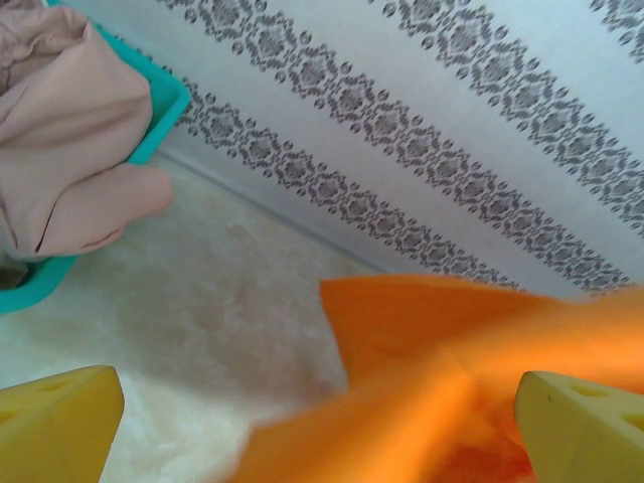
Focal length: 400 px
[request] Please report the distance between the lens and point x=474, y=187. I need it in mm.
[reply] 598mm or so.
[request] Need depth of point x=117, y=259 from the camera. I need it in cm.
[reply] 41.3cm, roughly.
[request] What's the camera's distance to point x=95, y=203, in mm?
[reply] I'd say 274mm.
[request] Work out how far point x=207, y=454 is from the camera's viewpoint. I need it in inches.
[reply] 13.9in, roughly.
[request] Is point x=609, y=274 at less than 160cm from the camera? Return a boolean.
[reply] True
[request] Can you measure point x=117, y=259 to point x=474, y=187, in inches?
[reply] I get 19.5in.
